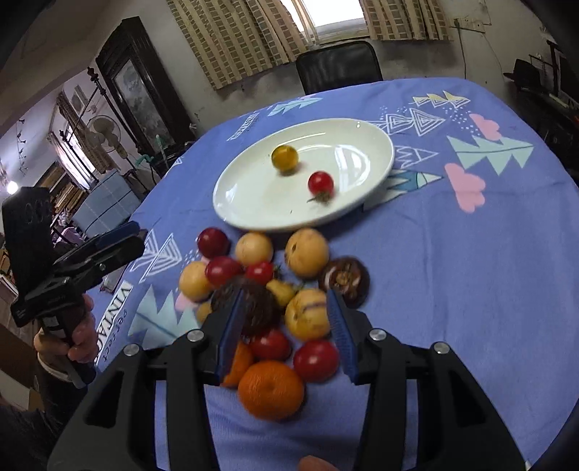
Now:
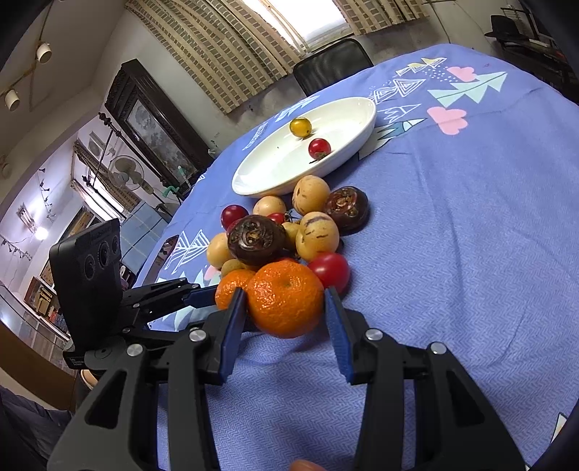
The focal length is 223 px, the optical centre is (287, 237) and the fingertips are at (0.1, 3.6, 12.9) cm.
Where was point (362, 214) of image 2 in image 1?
[361, 296]
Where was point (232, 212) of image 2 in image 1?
[210, 237]
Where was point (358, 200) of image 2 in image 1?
[360, 282]
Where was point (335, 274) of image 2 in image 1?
[325, 366]
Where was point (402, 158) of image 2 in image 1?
[411, 228]
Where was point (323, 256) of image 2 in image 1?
[316, 346]
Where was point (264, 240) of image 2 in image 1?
[253, 315]
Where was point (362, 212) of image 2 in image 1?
[361, 294]
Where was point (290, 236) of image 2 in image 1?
[279, 301]
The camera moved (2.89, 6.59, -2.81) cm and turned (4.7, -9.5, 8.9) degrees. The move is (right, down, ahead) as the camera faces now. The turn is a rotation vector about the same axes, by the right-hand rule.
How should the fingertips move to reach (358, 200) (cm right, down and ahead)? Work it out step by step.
Match in image 1: (360, 282)
Lens distortion: small
Corrected for the turn = (360, 282) rotated by (-4.7, 9.5, -8.9) degrees = (414, 289)
Disparity in y = 289 - 200 = 89 px
Pixels from centre = 289 - 237 = 52 px
Depth = (focal length * move down - pixels from centre * move ahead) / disparity = (223 * 6.59 - 52 * (-2.81)) / 89 = (1469.57 - (-146.12)) / 89 = 1615.69 / 89 = 18.2 cm
Right of the camera ~ 6.1 cm
Down from the camera ~ -3.1 cm
Offset = (right, down, depth) - fingertips = (6.1, -3.1, 18.2) - (0.1, 3.6, 12.9) = (6.0, -6.7, 5.3) cm
Is that point where the fingertips would close? no
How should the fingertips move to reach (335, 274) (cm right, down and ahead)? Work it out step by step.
Match in image 1: (325, 366)
Lens distortion: too large to triangulate
Depth by eye ~ 14.0 cm
Right of the camera = (x - centre x) * depth / focal length = (335 - 287) * 14.0 / 223 = 3.0 cm
Down from the camera = (y - centre y) * depth / focal length = (274 - 237) * 14.0 / 223 = 2.3 cm
Offset = (right, down, depth) - fingertips = (3.0, 2.3, 14.0) - (0.1, 3.6, 12.9) = (2.9, -1.3, 1.1) cm
Is that point where the fingertips would close? maybe
